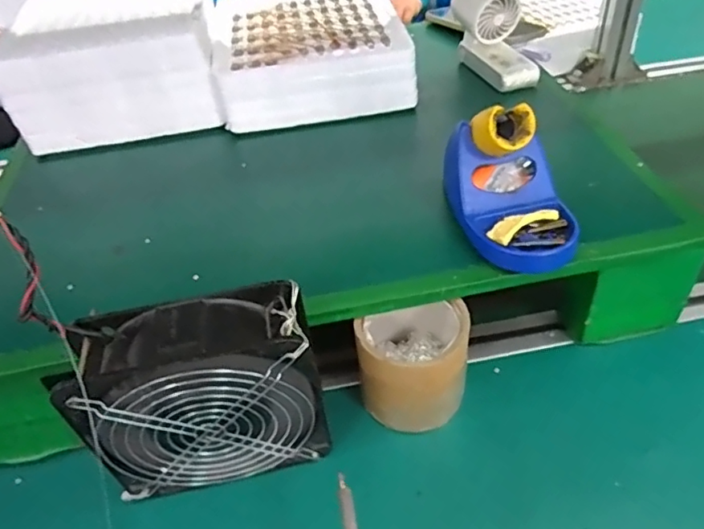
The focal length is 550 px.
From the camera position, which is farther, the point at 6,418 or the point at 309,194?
the point at 309,194

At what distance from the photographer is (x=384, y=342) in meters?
0.467

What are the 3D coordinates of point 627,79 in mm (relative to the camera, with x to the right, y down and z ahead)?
(403, -270, 800)

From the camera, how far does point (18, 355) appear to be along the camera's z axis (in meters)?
0.387

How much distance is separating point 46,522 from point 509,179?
44.3 cm

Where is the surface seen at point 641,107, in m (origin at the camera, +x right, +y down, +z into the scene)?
(0.441, -0.239, 0.831)

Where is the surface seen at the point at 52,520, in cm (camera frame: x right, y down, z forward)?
(-22.4, 19.1, 42.0)

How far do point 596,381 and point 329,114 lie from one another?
35.9 cm

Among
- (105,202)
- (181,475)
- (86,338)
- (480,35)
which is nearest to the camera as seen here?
(86,338)

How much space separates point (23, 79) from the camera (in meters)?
0.519

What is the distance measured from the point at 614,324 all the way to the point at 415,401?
194mm

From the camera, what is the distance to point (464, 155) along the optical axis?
16.85 inches

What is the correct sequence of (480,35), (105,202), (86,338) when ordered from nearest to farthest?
1. (86,338)
2. (105,202)
3. (480,35)

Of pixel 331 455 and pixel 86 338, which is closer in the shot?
pixel 86 338

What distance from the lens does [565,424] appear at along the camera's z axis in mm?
429

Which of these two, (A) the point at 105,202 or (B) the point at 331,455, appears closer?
(B) the point at 331,455

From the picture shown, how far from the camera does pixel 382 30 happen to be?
59.6cm

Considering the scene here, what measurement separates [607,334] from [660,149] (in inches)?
12.74

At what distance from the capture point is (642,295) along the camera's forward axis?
44.5 cm

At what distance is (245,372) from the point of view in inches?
13.23

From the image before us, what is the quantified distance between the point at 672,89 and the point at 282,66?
61.7 cm

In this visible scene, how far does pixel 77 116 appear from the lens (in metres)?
0.561

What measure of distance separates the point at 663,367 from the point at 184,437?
0.382 meters
